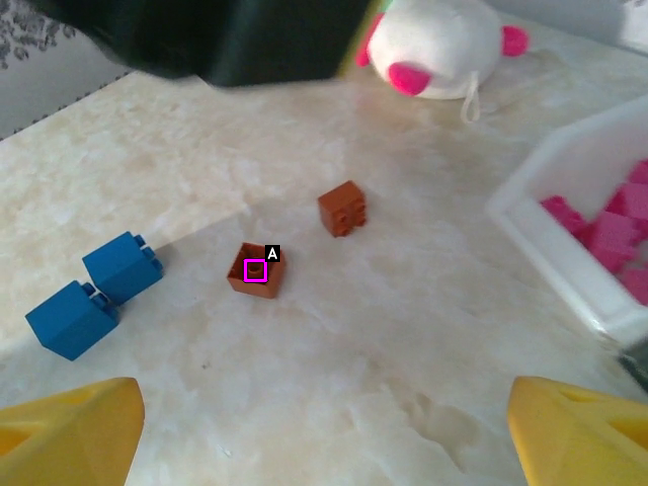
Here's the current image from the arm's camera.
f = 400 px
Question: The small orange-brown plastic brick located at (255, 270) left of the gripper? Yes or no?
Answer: yes

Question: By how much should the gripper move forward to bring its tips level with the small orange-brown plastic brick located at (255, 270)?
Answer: 188 mm

